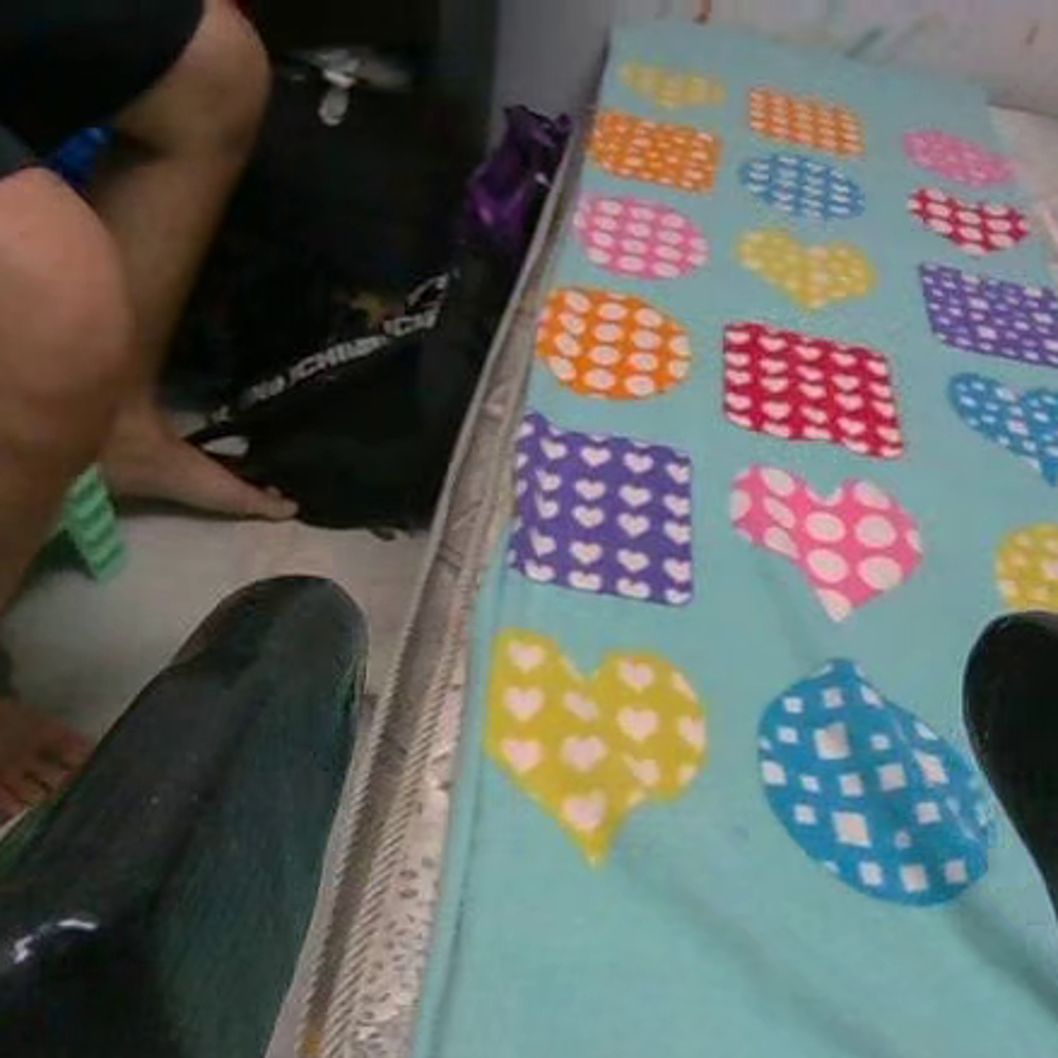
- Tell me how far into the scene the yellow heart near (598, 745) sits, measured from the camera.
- 48.9 cm
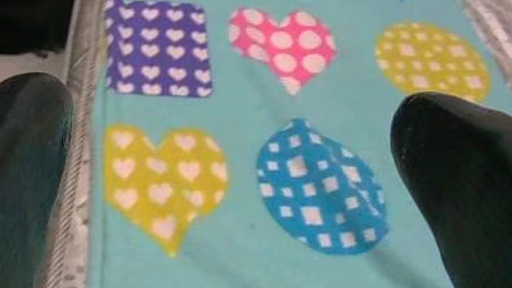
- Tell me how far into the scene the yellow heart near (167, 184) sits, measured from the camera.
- 46.6 cm
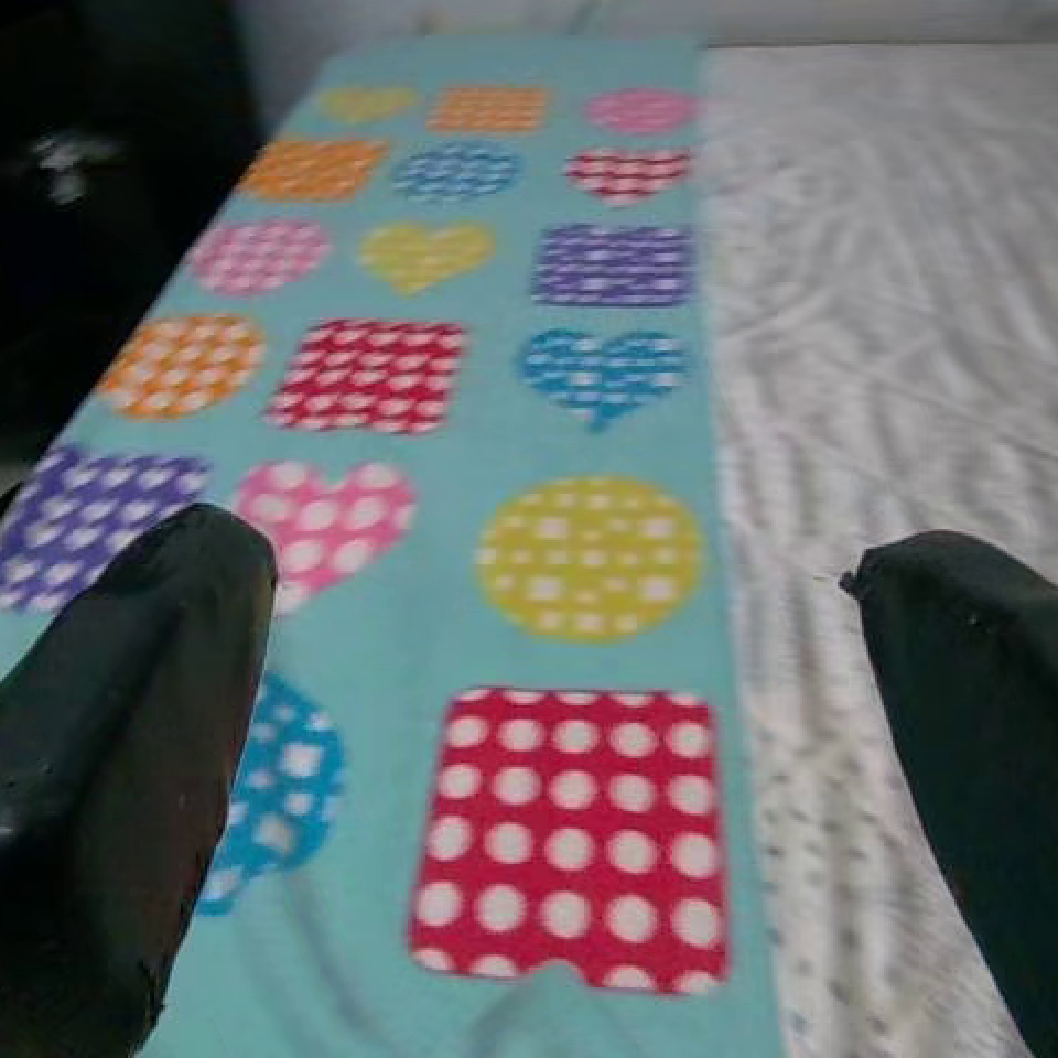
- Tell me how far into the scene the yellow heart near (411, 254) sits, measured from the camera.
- 82.8 cm
